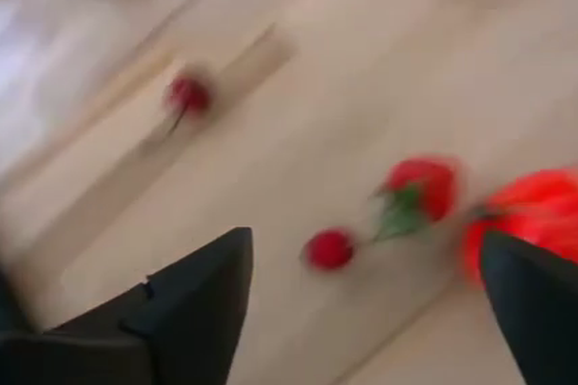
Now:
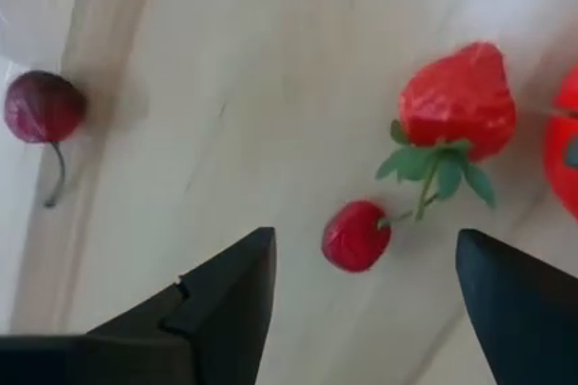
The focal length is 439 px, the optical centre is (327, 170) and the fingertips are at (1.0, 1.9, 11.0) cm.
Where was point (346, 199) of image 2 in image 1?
[329, 224]
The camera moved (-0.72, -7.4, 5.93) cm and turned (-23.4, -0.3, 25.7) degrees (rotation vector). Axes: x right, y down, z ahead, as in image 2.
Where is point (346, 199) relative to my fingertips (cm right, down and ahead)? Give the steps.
In image 1: (329, 224)
Lens distortion: small
With the camera's turn undone = (329, 224) rotated by (23.4, 0.3, -25.7) degrees = (314, 40)
Shift in y = 40 − 199 = -159 px
Pixels from centre = 40 − 170 = -130 px
Depth = (focal length × move down − pixels from centre × move ahead) ÷ shift = (439 × (-7.4) − (-130) × 5.93) ÷ (-159) = (-3248.6 − (-770.9)) ÷ (-159) = -2477.7 ÷ (-159) = 15.6 cm
Right of the camera = (x − centre x) × depth ÷ focal length = (346 − 327) × 15.6 ÷ 439 = 0.7 cm
Down from the camera = (y − centre y) × depth ÷ focal length = (199 − 170) × 15.6 ÷ 439 = 1.0 cm
From the fingertips = (right, down, depth) − fingertips = (0.7, 1.0, 15.6) − (1.0, 1.9, 11.0) = (-0.3, -0.9, 4.6) cm
Between the fingers? no
